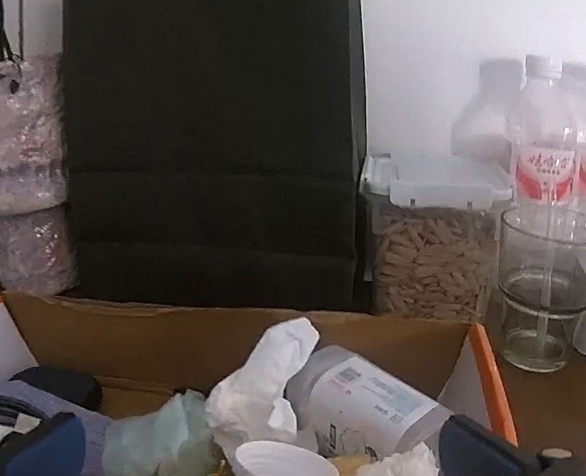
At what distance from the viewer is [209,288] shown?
459 millimetres

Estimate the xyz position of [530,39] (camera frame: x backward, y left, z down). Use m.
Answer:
(-0.444, -0.217, -0.185)

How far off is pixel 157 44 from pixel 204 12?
48 millimetres

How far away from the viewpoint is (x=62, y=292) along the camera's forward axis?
1.708 feet

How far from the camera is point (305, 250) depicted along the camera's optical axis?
0.431m

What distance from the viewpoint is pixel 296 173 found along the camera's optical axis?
1.351 feet

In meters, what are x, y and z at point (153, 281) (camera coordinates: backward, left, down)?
(-0.470, 0.123, 0.038)

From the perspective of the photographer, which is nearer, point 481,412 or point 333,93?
point 481,412

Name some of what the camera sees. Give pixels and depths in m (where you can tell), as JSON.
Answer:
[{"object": "black paper bag", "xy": [216, 113], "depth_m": 0.417}, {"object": "open cardboard box", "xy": [234, 340], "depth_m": 0.333}, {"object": "white plastic bottle", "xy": [366, 398], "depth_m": 0.248}, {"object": "empty glass", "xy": [549, 289]}, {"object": "pale green wad", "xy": [153, 450], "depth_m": 0.232}, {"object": "larger tissue", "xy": [263, 384], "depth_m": 0.257}]

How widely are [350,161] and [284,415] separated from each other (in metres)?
0.211

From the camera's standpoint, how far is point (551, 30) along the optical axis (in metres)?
0.435

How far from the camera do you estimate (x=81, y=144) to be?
44.9cm

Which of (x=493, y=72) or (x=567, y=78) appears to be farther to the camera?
(x=493, y=72)

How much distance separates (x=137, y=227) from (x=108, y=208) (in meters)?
0.032

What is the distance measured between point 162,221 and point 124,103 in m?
0.106

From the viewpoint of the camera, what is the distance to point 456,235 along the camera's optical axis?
406 mm

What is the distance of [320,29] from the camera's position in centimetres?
36.9

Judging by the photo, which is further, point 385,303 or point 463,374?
point 385,303
